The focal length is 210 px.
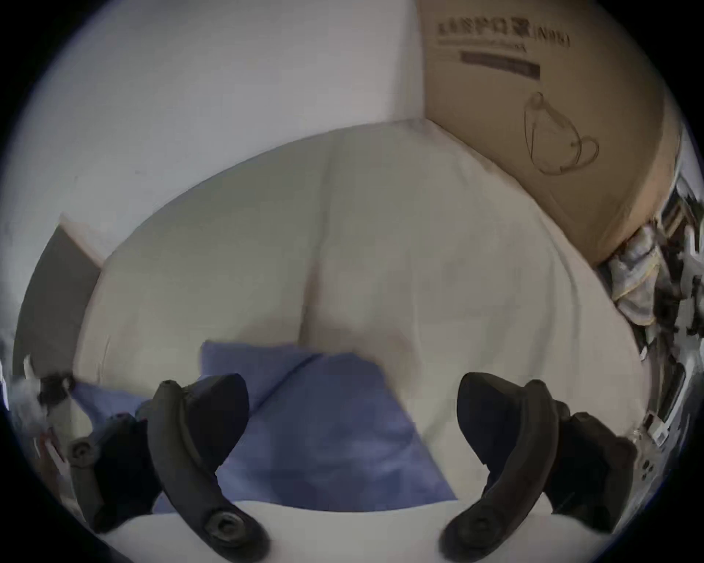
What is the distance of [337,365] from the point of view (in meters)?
0.146

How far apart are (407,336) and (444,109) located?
555 millimetres

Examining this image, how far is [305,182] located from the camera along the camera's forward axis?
0.309 metres

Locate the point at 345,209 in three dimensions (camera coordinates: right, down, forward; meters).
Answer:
(-0.008, -0.092, 0.252)

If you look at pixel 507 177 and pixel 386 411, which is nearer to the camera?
pixel 386 411

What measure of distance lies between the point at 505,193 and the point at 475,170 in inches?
2.76

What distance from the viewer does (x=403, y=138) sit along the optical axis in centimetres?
37.0

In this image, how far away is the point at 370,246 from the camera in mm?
211

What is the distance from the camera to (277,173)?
1.153 ft

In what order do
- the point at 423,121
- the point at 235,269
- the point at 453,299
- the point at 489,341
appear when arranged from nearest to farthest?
1. the point at 489,341
2. the point at 453,299
3. the point at 235,269
4. the point at 423,121

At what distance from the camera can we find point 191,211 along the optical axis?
0.356 meters

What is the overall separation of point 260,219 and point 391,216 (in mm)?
181

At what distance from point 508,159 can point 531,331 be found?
1.022 ft

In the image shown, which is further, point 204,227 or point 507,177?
point 204,227

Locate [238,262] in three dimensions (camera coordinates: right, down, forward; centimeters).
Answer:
(-14.0, -2.4, 23.3)

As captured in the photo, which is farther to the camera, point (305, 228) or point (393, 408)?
point (305, 228)

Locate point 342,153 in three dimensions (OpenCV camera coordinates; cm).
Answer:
(-1.9, -24.7, 35.2)

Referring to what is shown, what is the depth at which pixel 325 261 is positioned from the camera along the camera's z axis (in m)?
0.210

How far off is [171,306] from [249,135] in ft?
1.635

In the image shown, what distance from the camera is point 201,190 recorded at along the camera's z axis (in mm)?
413

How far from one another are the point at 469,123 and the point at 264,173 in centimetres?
45.0

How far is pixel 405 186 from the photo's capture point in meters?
0.264

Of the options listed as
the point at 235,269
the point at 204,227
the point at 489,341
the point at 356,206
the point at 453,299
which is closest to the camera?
the point at 489,341
